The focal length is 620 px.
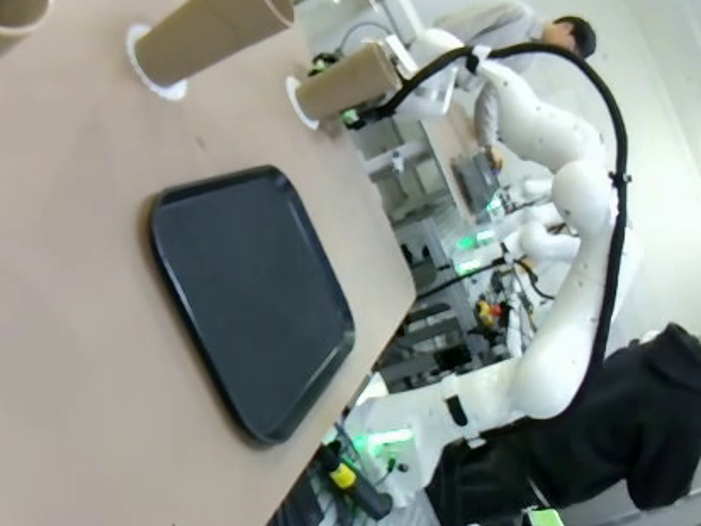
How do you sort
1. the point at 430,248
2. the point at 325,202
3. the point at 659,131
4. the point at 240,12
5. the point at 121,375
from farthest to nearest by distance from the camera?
1. the point at 659,131
2. the point at 430,248
3. the point at 325,202
4. the point at 240,12
5. the point at 121,375

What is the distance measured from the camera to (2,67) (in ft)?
1.386

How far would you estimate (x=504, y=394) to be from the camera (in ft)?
3.389

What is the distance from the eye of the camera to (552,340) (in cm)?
100.4

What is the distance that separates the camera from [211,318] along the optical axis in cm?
56.3

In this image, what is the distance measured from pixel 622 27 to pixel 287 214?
16.714 ft

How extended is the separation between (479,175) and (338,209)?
169.7 cm

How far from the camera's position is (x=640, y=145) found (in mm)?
4951

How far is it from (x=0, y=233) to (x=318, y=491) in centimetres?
65.2

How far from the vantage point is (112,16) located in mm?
593

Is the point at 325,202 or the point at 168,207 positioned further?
the point at 325,202

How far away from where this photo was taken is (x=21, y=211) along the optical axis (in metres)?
0.398

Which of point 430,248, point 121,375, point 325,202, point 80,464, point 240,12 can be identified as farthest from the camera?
point 430,248

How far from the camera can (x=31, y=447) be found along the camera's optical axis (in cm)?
33.5

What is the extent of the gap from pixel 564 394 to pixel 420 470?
308 millimetres

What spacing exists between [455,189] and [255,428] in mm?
1927

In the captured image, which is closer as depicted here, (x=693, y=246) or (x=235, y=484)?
(x=235, y=484)

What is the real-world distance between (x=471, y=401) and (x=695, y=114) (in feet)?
14.540

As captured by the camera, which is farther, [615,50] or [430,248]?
[615,50]

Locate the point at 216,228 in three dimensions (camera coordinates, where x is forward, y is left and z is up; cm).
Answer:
(62.9, 13.8, 3.7)

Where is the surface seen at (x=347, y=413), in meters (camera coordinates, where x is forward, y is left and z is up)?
(1.091, 0.005, -0.269)

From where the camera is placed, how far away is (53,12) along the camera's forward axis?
0.501 m

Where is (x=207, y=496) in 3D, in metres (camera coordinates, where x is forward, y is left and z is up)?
(0.466, 0.115, -0.187)
